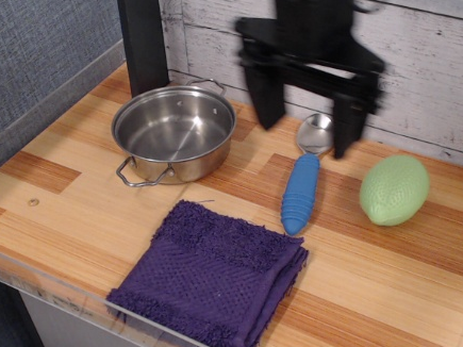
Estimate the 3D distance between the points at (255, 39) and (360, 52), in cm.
6.5
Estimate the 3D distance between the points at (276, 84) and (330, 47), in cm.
5.7
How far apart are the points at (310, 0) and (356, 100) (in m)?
0.062
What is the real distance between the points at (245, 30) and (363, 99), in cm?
8.6
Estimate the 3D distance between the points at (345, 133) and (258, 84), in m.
0.064
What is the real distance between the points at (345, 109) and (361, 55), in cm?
3.1
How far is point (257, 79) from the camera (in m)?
0.400
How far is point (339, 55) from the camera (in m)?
0.365
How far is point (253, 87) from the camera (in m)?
0.407
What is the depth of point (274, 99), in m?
0.424
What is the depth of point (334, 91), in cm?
37.2
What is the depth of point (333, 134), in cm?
39.1
